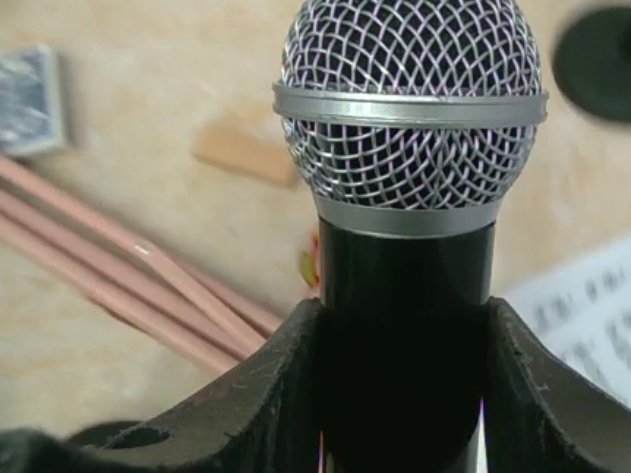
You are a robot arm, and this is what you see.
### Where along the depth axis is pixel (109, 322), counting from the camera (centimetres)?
The depth is 45.6 centimetres.

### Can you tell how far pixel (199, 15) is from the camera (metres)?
Estimated at 0.535 metres.

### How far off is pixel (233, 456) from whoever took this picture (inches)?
2.7 inches, roughly.

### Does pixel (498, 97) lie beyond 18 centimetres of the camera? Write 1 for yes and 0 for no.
0

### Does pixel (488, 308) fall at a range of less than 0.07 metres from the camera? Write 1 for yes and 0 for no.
0

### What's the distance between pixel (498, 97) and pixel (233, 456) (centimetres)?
It comes to 6.5 centimetres.

